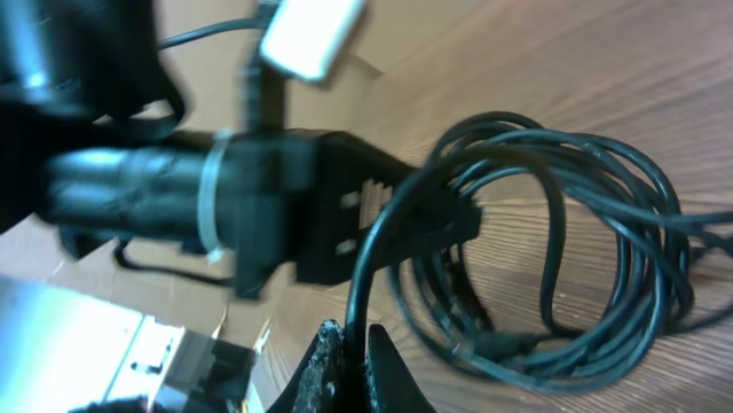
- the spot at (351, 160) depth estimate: 0.151 m
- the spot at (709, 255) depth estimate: 0.222 m
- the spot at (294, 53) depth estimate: 0.146 m
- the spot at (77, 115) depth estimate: 0.152 m
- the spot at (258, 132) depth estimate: 0.144 m
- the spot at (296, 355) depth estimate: 0.683 m
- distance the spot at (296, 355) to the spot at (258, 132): 0.624 m
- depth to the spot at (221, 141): 0.163 m
